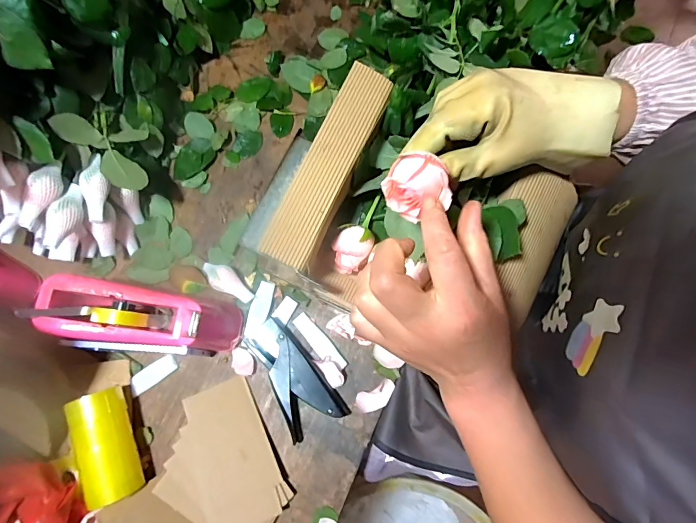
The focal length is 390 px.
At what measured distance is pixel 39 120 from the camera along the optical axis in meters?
0.423

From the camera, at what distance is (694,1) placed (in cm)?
159.4

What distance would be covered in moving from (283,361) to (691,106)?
46.3 centimetres

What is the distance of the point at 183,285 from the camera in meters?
0.527

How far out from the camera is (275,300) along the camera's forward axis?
521 mm

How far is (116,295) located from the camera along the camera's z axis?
0.447 m

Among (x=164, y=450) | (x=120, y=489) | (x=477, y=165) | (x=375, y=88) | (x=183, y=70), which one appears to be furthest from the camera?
(x=183, y=70)

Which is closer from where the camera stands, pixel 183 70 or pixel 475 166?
pixel 475 166

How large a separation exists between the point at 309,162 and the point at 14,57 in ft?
0.986

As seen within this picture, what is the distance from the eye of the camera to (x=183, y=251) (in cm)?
53.6

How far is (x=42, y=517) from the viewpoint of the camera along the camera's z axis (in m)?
0.405

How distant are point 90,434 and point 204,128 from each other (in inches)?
16.44

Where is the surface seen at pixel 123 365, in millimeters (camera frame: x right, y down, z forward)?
(-292, 135, 504)

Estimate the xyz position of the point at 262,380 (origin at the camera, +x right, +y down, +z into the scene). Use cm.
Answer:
(-11.1, 15.4, 50.3)

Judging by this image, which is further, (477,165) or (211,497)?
(211,497)

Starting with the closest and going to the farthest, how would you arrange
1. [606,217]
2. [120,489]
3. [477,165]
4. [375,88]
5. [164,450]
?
[606,217] → [477,165] → [375,88] → [120,489] → [164,450]

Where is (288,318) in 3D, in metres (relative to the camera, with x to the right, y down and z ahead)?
(-0.079, 0.075, 0.515)

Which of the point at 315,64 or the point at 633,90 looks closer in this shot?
the point at 633,90

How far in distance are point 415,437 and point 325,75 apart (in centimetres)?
52.6

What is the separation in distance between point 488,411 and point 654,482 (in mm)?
96

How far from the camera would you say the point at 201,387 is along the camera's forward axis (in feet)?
1.647

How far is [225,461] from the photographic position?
18.28 inches

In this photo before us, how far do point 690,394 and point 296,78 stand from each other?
576 millimetres
